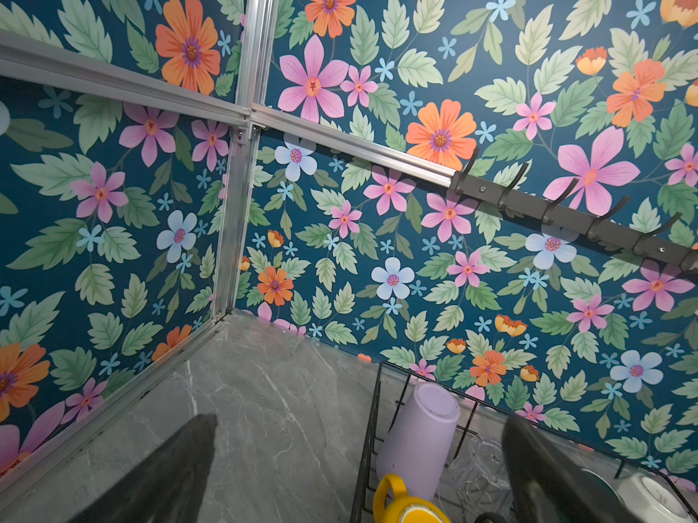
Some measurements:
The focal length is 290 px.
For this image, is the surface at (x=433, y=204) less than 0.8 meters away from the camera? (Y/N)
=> Y
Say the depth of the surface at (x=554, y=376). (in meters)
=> I'd say 0.58 meters.
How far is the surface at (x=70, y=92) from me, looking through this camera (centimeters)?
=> The depth is 31 centimeters.
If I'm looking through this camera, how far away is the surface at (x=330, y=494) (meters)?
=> It's roughly 0.38 meters from the lens.
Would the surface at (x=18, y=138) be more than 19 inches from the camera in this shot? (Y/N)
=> N
